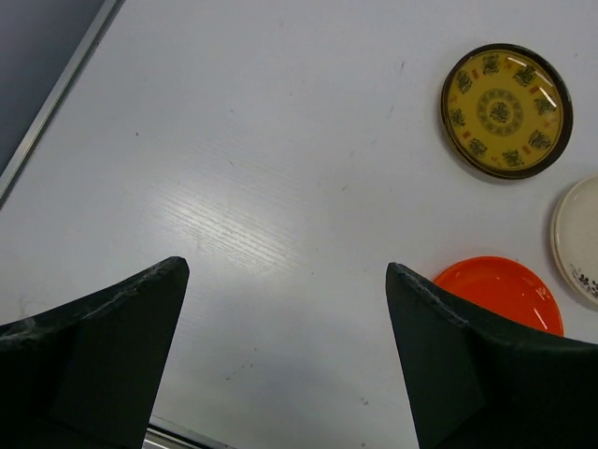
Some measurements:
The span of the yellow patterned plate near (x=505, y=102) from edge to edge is 15.2 cm.
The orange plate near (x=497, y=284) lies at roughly 37.9 cm from the camera.
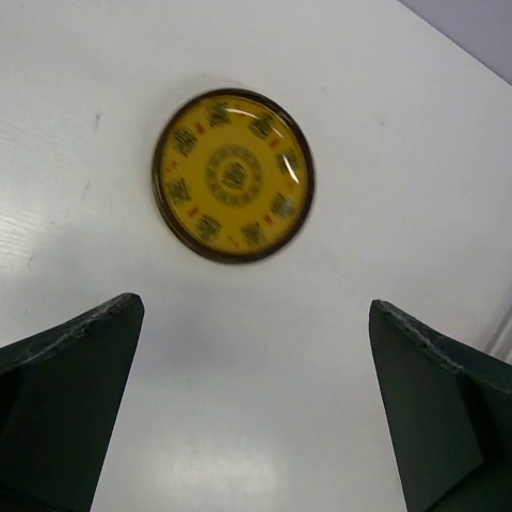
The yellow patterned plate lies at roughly 37.5 cm from the camera.
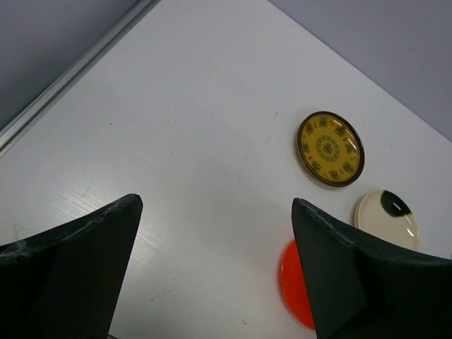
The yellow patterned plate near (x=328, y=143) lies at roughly 53.9 cm from the camera.
